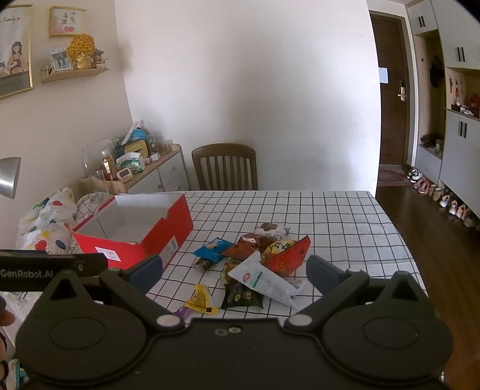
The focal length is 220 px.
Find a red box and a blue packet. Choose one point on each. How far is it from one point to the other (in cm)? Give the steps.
Red box: at (132, 228), depth ≈ 65.5 cm
Blue packet: at (210, 251), depth ≈ 45.8 cm
Offset in the image plane ≈ 27.7 cm
Depth offset = 65.5 - 45.8 = 19.7 cm
Straight-line distance = √(offset in the image plane² + depth offset²) = √(27.7² + 19.7²) = 34.0 cm
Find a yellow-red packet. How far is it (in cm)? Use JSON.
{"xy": [200, 302], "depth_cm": 35.9}
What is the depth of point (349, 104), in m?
1.036
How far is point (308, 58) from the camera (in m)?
0.964
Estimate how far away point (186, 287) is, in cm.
42.5
